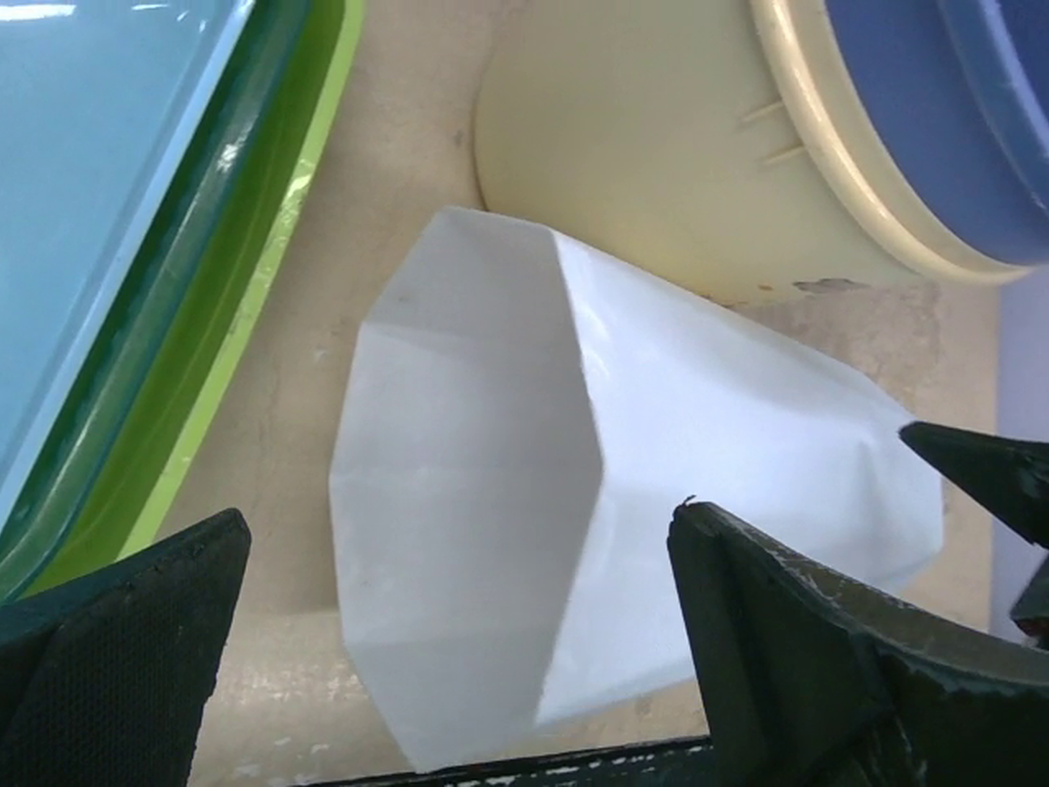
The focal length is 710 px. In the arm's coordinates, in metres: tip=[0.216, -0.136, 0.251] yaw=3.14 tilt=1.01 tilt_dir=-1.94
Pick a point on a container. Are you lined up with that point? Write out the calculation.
Container: pixel (208, 335)
Spot straight below the gripper: (253, 481)
Error right in the image ≈ -0.033 m
Error up in the image ≈ 0.061 m
Image right, in the arm's axes = (cos(yaw), sin(yaw)) = (cos(3.14), sin(3.14)) = (-1.000, 0.002)
Image up, in the arm's axes = (-sin(yaw), cos(yaw)) = (-0.002, -1.000)
Move = error right · image right + error up · image up = -0.033 · (-1.000, 0.002) + 0.061 · (-0.002, -1.000) = (0.033, -0.061) m
Target = tip + move = (0.216, -0.136) + (0.033, -0.061) = (0.249, -0.197) m
Distance to move = √(0.033² + (-0.061)²) = 0.069 m
Lined up (within 0.02 m)? 0.069 ≥ 0.02, so no
